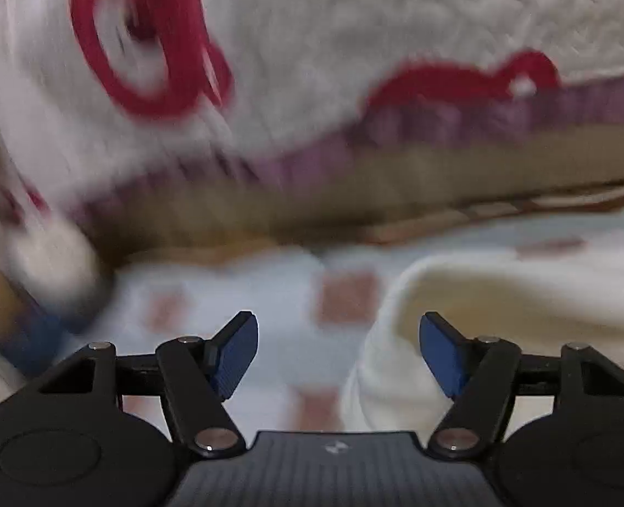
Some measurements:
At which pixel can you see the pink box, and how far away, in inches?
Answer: I don't see any pink box in this image.
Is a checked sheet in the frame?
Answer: yes
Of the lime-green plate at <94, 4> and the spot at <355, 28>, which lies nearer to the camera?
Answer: I can't answer that: there isn't a lime-green plate in the photo.
